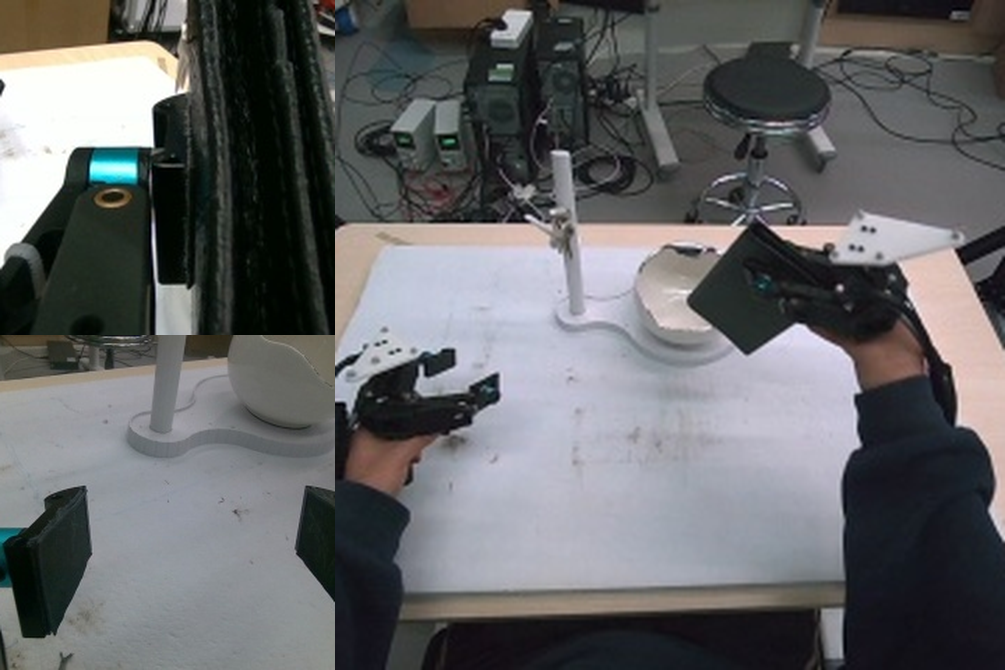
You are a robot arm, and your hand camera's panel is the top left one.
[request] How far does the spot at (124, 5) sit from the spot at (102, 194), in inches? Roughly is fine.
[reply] About 88 inches
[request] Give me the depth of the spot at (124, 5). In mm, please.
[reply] About 2144 millimeters
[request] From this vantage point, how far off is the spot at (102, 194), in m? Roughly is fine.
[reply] About 0.08 meters
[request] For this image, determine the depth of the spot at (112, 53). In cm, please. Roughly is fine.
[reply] About 70 centimeters
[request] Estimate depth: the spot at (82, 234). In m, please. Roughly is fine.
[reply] About 0.07 meters
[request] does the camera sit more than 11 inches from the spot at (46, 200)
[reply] Yes
